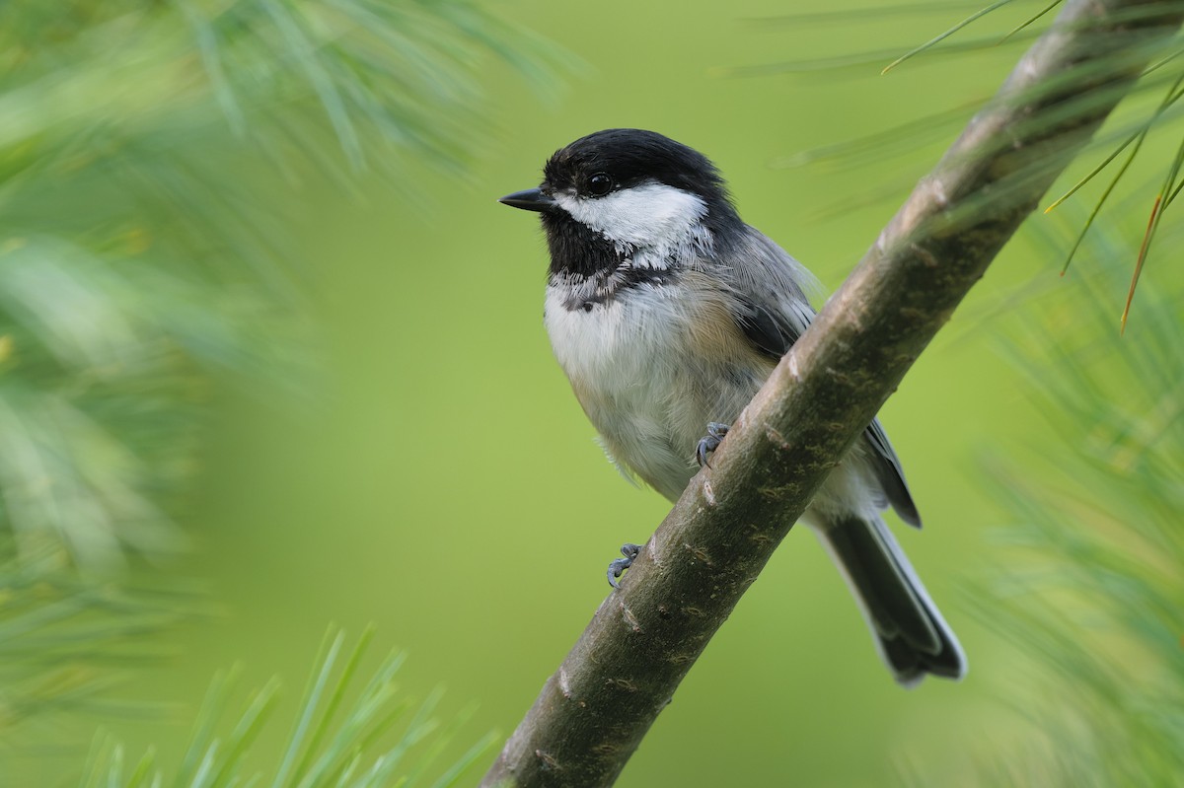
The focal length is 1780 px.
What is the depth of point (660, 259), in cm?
31.7
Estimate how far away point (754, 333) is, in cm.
31.3
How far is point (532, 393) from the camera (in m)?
0.414
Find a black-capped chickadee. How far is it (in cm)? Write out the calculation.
Location: (704, 356)
Opposite edges: (557, 153), (955, 679)
Size in pixels = √((955 - 557)² + (679 - 153)²) = 660 px
Physical size ≈ 12.0 cm
Depth = focal length × physical size / size in pixels = 1780 × 12.0 / 660 = 32.4 cm
